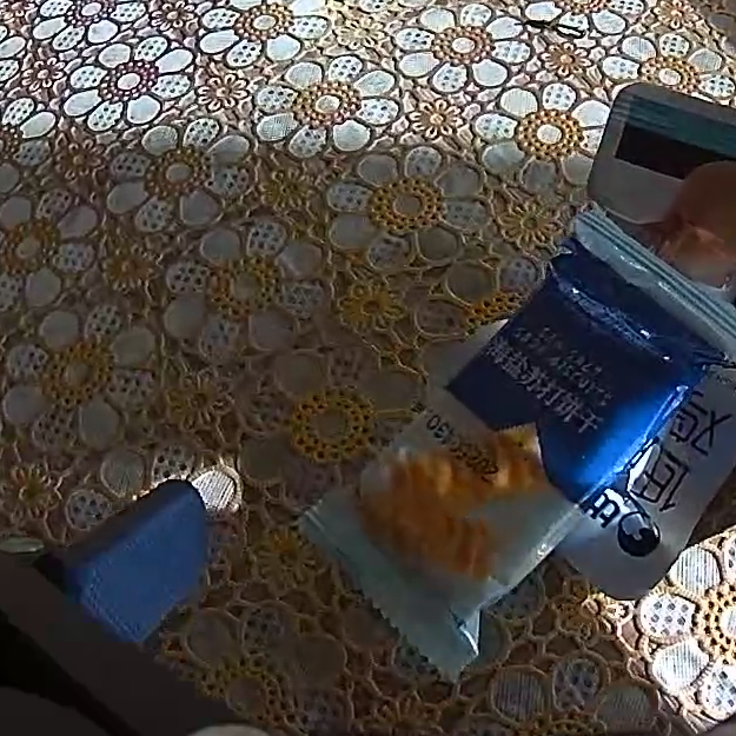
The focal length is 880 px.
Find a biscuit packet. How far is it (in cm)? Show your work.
Pixel: (572, 388)
Opposite edges: (374, 602), (680, 267)
Span in pixels = √((680 - 374)² + (602 - 267)²) = 454 px
Physical span ≈ 9.8 cm
Distance from the camera = focal length × physical span / span in pixels = 880 × 9.8 / 454 = 19.0 cm
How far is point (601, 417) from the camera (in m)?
0.173
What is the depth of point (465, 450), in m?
0.178
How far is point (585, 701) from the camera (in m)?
0.172
